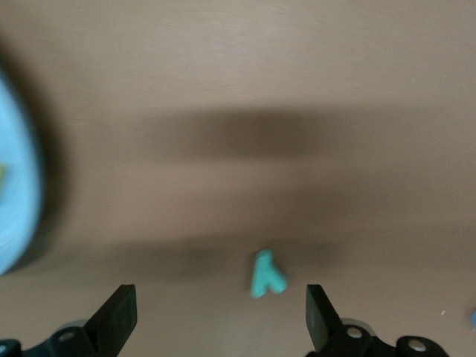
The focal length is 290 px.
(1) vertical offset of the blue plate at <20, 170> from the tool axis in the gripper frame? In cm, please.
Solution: up by 6.8 cm
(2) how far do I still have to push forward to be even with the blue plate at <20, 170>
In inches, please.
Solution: 0.4 in
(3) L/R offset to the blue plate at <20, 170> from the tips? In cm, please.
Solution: left by 12.0 cm
